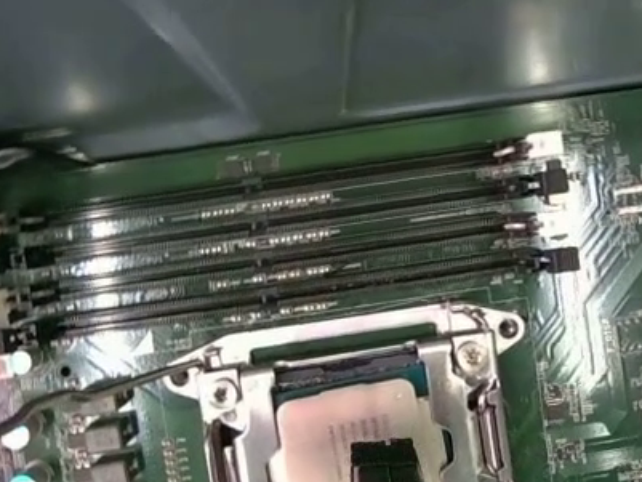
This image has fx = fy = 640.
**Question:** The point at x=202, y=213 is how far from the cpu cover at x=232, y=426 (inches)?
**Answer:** 2.4 in

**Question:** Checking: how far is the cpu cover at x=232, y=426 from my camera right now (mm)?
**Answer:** 179 mm

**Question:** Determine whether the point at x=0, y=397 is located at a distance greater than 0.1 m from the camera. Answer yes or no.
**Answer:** Yes

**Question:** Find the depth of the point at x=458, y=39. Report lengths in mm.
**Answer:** 105 mm

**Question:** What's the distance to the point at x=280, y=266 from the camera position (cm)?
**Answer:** 17.9 cm

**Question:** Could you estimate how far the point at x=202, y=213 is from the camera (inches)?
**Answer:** 7.1 in

